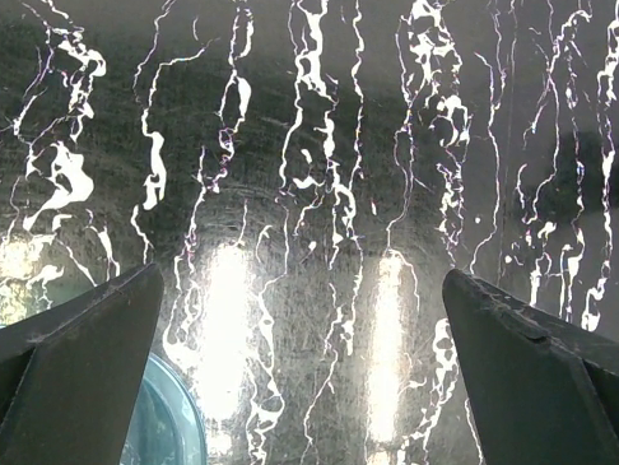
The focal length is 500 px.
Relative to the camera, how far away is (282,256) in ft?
1.214

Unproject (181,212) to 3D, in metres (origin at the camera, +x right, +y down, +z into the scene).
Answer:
(-0.088, -0.014, 0.343)

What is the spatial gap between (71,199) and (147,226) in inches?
1.96

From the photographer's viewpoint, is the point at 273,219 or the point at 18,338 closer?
the point at 18,338

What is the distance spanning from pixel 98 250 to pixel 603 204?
45.9 centimetres

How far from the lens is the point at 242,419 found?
0.365 meters

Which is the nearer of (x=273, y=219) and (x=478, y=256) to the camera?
(x=273, y=219)

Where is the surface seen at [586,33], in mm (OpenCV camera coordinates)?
(270, -194, 472)

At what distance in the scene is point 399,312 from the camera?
0.408 meters

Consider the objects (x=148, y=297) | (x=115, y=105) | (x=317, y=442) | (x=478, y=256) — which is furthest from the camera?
(x=478, y=256)

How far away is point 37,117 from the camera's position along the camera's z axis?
308mm

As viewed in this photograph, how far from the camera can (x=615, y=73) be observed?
0.487m

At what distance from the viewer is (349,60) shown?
384 mm

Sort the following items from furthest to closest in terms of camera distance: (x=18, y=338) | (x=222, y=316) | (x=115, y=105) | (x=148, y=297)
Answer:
1. (x=222, y=316)
2. (x=115, y=105)
3. (x=148, y=297)
4. (x=18, y=338)

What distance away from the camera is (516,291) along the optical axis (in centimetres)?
45.1

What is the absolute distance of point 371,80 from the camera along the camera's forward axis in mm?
391

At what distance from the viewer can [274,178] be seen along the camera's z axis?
1.200 ft

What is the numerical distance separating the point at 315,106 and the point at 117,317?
0.947 ft

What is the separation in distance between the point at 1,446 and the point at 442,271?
0.382 metres

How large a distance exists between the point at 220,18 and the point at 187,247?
0.165 metres

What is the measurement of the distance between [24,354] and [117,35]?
0.299 meters

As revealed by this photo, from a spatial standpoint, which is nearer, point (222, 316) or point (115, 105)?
point (115, 105)

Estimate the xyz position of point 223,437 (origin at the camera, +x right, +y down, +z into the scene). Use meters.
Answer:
(-0.062, 0.146, 0.360)
